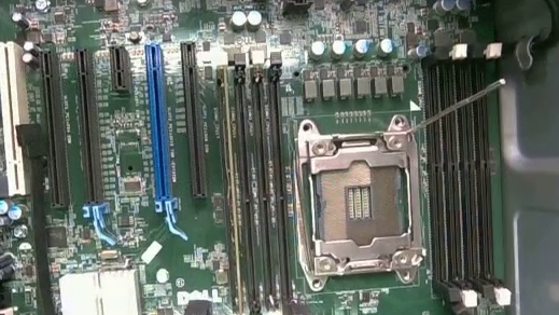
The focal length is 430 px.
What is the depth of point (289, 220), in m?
0.26
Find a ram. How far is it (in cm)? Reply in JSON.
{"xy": [234, 196], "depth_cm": 25.1}
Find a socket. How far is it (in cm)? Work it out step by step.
Position in the image: (359, 199)
Edge pixels: (354, 133), (362, 273)
Size in the image = sqrt((362 - 354)^2 + (273 - 133)^2) = 140 px
Real size: about 8.4 cm
Depth = focal length * real size / size in the image = 430 * 8.4 / 140 = 25.8 cm
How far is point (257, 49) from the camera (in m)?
0.25
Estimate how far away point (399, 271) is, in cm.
25.9
